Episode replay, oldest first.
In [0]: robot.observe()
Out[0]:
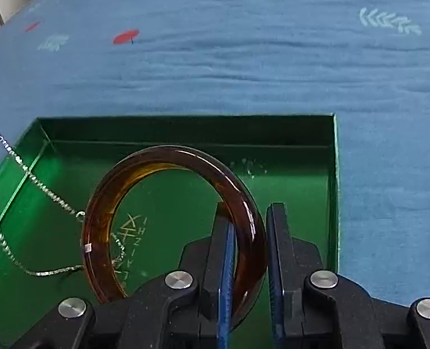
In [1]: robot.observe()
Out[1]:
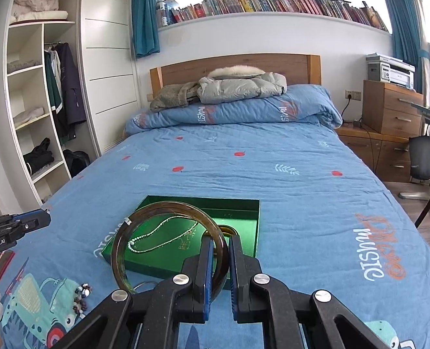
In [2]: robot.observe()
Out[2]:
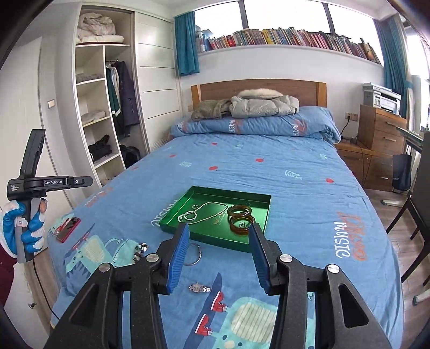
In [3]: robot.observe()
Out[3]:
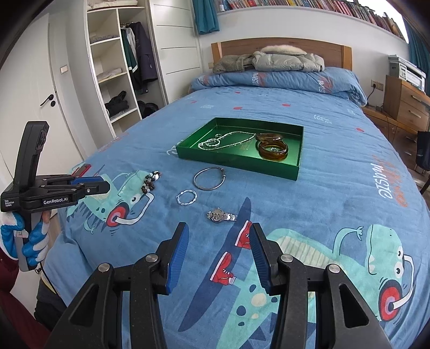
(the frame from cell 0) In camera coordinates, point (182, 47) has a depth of 0.436 metres.
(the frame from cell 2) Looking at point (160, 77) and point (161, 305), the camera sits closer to point (161, 305).
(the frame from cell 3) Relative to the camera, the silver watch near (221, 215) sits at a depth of 0.267 metres.
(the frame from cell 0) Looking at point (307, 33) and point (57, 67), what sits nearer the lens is point (307, 33).
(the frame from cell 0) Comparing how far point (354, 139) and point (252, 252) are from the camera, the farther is point (354, 139).
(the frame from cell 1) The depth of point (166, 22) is 1.500 metres.
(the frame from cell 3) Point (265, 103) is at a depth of 0.764 metres.
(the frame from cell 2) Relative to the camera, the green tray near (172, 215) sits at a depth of 0.524 metres.
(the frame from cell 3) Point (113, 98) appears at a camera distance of 1.134 metres.
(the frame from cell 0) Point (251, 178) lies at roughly 0.267 metres from the camera.
